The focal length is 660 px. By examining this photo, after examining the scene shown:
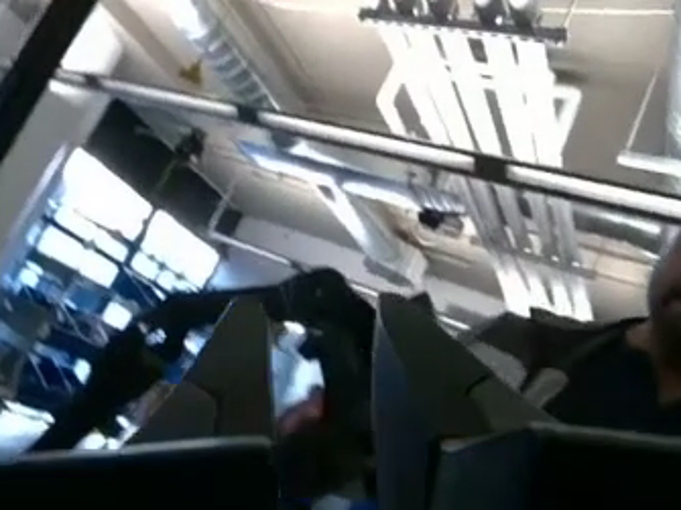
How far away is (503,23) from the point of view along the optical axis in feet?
7.407

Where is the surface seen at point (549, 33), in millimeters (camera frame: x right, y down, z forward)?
(665, -715, 2185)

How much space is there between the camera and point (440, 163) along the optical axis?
2.714 m

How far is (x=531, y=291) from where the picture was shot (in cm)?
464.3

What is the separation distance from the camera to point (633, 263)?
4006 millimetres

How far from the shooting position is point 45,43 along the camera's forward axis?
2.096 feet

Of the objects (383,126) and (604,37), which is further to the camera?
(383,126)

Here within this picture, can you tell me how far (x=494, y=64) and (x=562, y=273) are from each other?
2033 mm

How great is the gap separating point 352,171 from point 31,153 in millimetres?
2272

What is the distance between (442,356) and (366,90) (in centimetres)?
391.1

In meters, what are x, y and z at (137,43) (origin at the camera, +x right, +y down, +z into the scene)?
(-1.329, -1.385, 4.115)

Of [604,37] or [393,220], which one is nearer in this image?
[604,37]

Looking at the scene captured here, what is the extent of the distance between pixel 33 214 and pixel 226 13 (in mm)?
2155

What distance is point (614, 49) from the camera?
2858 millimetres

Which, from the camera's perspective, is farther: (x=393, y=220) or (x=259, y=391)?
(x=393, y=220)

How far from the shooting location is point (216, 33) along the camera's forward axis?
337.8 centimetres

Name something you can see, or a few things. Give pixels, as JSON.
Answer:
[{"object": "ceiling", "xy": [358, 116]}]

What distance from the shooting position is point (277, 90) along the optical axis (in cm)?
393.3
